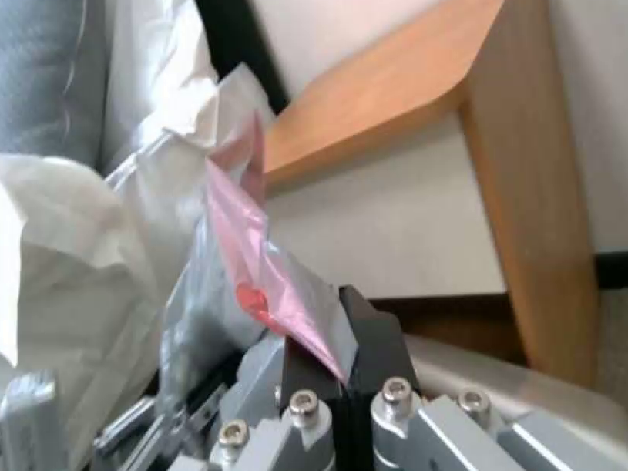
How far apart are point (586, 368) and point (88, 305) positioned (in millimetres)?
658

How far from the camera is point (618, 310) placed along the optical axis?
59.8 centimetres

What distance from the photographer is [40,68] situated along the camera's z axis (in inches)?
22.24

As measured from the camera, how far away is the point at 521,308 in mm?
358

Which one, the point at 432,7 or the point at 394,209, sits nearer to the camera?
the point at 394,209

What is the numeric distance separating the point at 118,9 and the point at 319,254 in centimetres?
49.6

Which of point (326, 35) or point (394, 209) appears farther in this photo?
point (326, 35)

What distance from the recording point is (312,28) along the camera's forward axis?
714 millimetres

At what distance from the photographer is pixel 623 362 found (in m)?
0.545

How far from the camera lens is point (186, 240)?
1.914 feet

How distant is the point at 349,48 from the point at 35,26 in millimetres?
500

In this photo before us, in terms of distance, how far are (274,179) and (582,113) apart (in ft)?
1.494

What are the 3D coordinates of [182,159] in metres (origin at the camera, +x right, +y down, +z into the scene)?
(-0.213, -0.092, 0.613)

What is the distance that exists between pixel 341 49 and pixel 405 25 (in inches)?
5.59

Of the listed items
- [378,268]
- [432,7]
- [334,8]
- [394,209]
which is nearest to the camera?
[394,209]

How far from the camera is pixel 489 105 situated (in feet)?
1.047

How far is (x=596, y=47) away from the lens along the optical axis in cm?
49.7

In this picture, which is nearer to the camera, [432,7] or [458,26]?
[458,26]

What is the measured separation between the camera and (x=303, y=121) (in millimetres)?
507

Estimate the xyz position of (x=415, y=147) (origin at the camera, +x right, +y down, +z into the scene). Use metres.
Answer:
(0.089, -0.057, 0.329)

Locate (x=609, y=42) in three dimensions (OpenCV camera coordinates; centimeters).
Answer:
(38.4, -18.8, 48.6)

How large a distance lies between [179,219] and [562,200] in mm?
543

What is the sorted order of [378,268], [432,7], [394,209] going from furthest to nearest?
1. [432,7]
2. [378,268]
3. [394,209]
